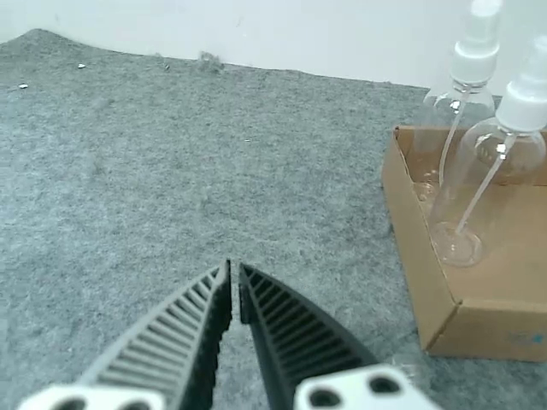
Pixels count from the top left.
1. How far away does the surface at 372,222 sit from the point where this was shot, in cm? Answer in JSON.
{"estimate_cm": 33.6}
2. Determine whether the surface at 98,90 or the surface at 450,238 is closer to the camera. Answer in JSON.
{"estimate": "surface at 450,238"}
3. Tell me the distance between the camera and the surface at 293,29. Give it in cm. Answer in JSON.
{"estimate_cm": 49.6}
